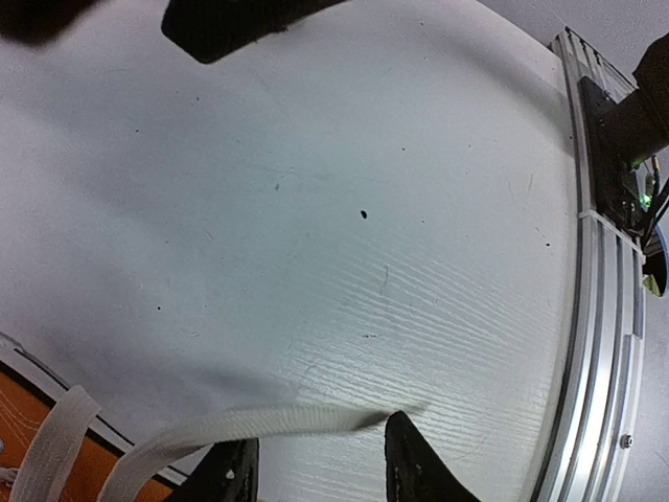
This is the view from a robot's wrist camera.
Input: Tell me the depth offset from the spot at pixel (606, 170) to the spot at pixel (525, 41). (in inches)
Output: ~3.1 inches
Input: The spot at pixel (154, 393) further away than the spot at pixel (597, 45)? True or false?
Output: false
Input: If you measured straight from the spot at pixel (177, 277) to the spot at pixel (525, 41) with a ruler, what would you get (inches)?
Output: ~17.1 inches
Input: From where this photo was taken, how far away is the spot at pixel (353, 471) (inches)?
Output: ~5.8 inches
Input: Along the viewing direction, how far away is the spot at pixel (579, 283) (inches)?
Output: ~8.7 inches
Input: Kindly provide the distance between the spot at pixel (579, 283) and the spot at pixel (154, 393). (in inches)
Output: ~11.1 inches
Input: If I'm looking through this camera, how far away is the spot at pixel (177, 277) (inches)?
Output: ~6.2 inches
